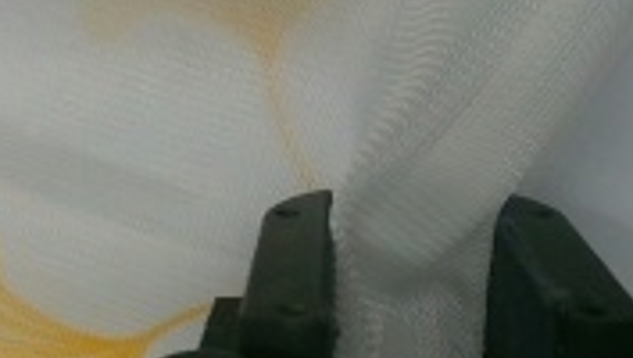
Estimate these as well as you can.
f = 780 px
<question>Depth reading at the point at (237,245) (centimetres)? Answer in a sentence.</question>
<answer>The distance between the camera and the point at (237,245) comes out to 12.8 cm.</answer>
<question>So how far is the point at (455,255) from the point at (627,144) (centimetres)? Answer in a sentence.</question>
<answer>Measured point to point, the point at (455,255) and the point at (627,144) are 3.2 cm apart.</answer>
<question>Tell which is farther away: the point at (455,255) or the point at (123,313). Answer in a sentence.</question>
<answer>When the point at (455,255) and the point at (123,313) are compared by camera distance, the farther is the point at (123,313).</answer>
<question>If you stretched a string from the point at (202,152) straight to the point at (205,87), how long would it be (centimetres)? Answer in a sentence.</question>
<answer>The direct distance between the point at (202,152) and the point at (205,87) works out to 1.1 cm.</answer>
<question>distance between the point at (123,313) and the point at (259,155) (centimetres)? Answer in a sentence.</question>
<answer>The 3D distance between the point at (123,313) and the point at (259,155) comes to 3.5 cm.</answer>
